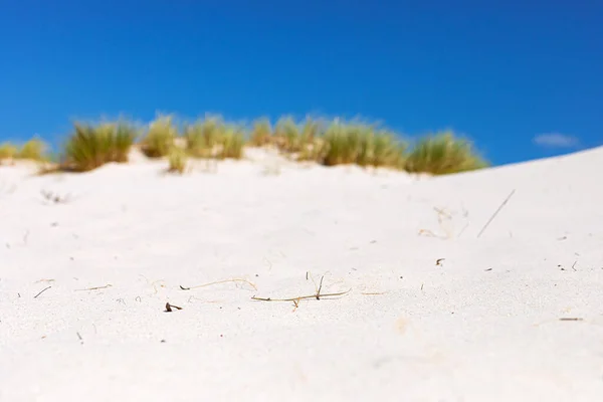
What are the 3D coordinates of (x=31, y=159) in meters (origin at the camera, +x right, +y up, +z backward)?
(-3.32, 0.51, -6.42)

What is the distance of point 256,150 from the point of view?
5793 millimetres

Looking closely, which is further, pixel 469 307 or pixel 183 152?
pixel 183 152

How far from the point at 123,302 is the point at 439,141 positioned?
466cm

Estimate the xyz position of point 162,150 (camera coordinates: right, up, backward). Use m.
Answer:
(-1.42, 0.52, -5.34)

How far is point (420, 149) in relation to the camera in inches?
225

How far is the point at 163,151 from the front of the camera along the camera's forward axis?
5.34 meters

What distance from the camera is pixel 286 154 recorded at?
222 inches

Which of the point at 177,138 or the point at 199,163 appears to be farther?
the point at 177,138

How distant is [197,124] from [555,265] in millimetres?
4590

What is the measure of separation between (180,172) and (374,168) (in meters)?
1.91

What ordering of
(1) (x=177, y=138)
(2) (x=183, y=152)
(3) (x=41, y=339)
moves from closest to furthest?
1. (3) (x=41, y=339)
2. (2) (x=183, y=152)
3. (1) (x=177, y=138)

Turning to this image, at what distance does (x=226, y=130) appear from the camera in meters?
5.53

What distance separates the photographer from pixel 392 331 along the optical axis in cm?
117

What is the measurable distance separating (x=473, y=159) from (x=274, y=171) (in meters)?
2.57

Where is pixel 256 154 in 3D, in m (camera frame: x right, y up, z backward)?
(-0.48, 0.50, -5.62)

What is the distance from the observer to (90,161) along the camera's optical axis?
491cm

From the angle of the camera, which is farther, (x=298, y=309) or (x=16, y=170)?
(x=16, y=170)

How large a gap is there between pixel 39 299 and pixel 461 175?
268 centimetres

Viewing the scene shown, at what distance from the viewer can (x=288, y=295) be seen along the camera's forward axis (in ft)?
5.24

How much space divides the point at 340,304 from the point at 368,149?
3901mm

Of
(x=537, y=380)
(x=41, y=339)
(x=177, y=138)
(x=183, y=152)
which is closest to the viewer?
(x=537, y=380)

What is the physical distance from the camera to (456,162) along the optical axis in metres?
5.72
